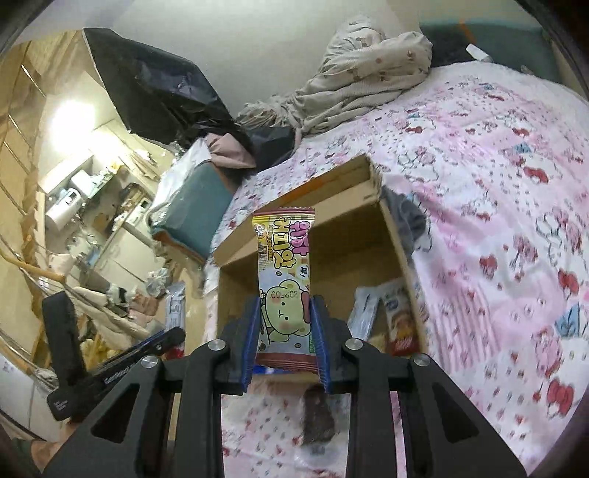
What's the distance to the yellow cartoon snack pack located at (x=284, y=283) from the camera position? Reply in plain English. The yellow cartoon snack pack located at (x=284, y=283) sits about 4.5 inches away.
What's the distance to pixel (x=143, y=149) from the camera position? Reply in plain English. Pixel (x=143, y=149) sits about 104.0 inches away.
What's the distance to pixel (x=303, y=181) from the camera position? Reply in plain English. Pixel (x=303, y=181) sits about 26.8 inches away.
What's the distance to pixel (x=139, y=143) from the camera position? Reply in plain English. Pixel (x=139, y=143) sits about 102.2 inches away.
What's the distance to pixel (x=334, y=71) from the camera position? Reply in plain English. Pixel (x=334, y=71) sits about 28.5 inches away.
What's the distance to pixel (x=139, y=86) from the camera position? Reply in plain English. Pixel (x=139, y=86) sits about 32.4 inches away.
How far is pixel (x=267, y=291) from where the picture was taken? Reply in plain English. The camera is 4.6 inches from pixel (x=267, y=291).
